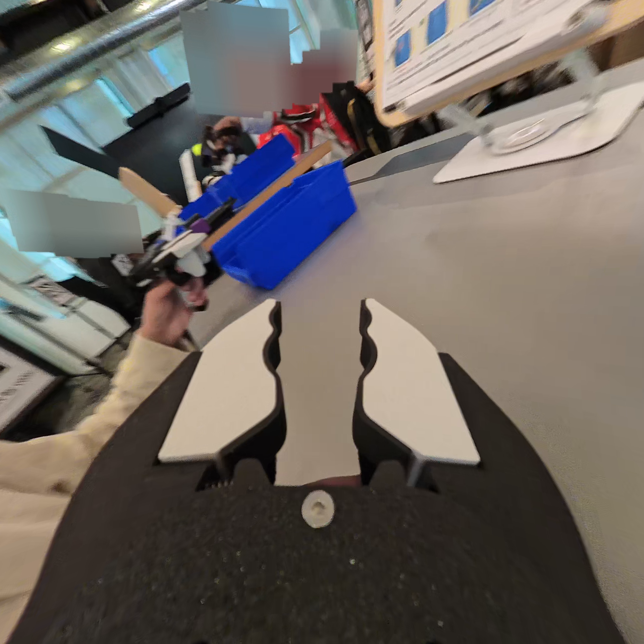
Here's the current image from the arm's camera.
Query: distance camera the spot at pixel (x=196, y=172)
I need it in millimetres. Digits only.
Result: 3434
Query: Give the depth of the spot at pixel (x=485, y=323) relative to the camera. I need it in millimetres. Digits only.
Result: 226
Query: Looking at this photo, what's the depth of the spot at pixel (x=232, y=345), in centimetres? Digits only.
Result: 9.5
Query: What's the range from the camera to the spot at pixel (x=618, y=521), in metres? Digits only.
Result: 0.120
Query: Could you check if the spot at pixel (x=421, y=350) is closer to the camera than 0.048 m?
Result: No
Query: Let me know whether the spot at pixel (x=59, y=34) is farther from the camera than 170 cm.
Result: Yes
